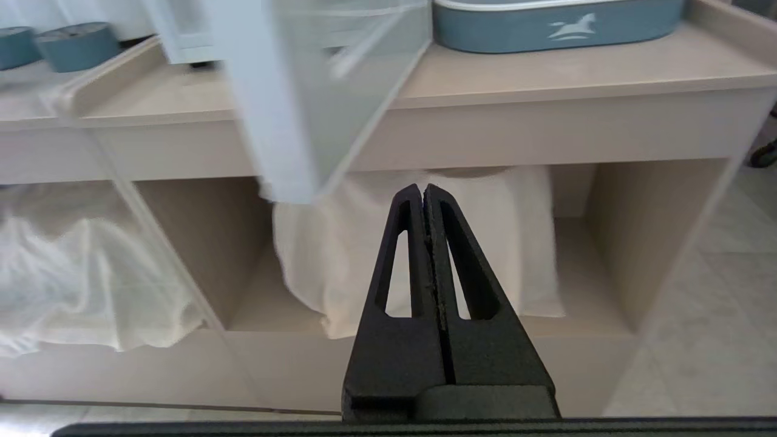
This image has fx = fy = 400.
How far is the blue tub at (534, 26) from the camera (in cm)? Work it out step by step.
True span ≈ 31.9 cm
Opposite edges: (434, 26), (675, 26)
Apparent span = 675 - 434 = 241 px
Depth = focal length · true span / apparent span = 400 · 31.9 / 241 = 52.9 cm
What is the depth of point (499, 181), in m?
0.64
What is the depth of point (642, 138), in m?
0.47
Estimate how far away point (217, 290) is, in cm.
79.7
